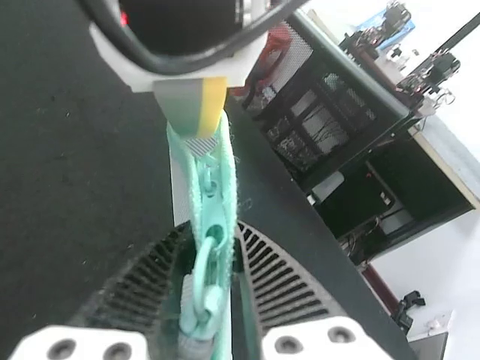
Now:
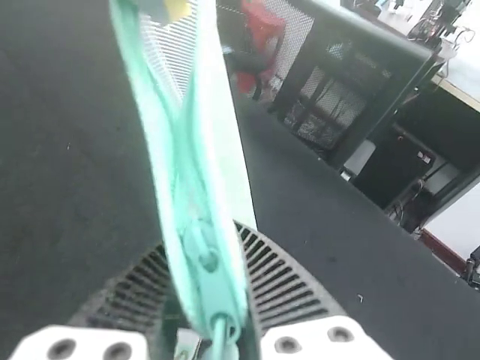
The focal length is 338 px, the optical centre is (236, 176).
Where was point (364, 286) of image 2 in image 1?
hidden
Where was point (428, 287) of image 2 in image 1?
[361, 313]
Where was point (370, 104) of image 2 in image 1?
[349, 139]
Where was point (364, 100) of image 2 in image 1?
[345, 134]
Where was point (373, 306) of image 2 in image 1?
hidden
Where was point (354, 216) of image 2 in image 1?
[312, 235]
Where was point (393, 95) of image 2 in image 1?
[371, 136]
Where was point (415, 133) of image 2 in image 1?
[383, 174]
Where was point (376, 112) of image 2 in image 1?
[352, 147]
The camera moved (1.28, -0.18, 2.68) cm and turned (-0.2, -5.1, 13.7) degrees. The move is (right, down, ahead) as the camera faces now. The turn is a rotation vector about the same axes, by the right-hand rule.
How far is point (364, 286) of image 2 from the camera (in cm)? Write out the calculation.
Match in image 1: hidden, so can't triangulate
Depth by eye ≈ 37.7 cm
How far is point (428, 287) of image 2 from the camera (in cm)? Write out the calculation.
Match in image 1: (361, 313)
Lens distortion: small
Corrected for the turn = (361, 313) rotated by (0.2, 5.1, -13.7) degrees = (427, 279)
Parallax in y = 279 - 287 = -8 px, too small to triangulate
Depth by eye ≈ 40.9 cm
